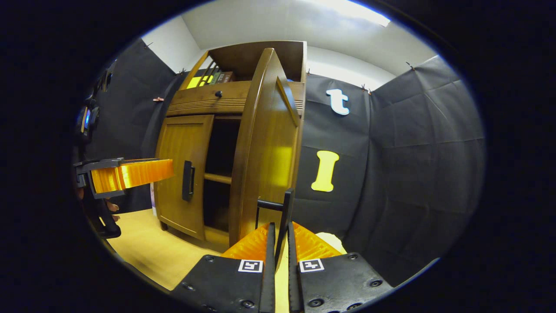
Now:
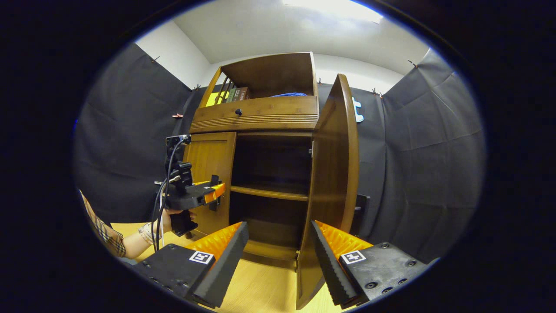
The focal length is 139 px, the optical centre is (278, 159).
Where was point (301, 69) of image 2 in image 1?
[292, 58]
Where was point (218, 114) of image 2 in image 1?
[197, 96]
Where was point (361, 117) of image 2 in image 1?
[347, 110]
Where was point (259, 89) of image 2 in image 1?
[245, 74]
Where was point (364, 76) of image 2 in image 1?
[356, 73]
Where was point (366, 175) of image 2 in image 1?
[347, 169]
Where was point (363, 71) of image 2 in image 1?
[357, 68]
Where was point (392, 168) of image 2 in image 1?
[374, 163]
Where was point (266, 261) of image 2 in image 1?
hidden
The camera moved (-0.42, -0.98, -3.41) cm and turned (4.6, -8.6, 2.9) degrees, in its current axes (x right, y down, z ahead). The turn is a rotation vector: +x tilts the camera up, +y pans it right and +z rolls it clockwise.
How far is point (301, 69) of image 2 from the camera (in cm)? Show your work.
In image 1: (292, 58)
Lens distortion: too large to triangulate
Estimated depth ≈ 65.4 cm
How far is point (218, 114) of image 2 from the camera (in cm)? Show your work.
In image 1: (197, 96)
Lens distortion: too large to triangulate
Estimated depth ≈ 50.7 cm
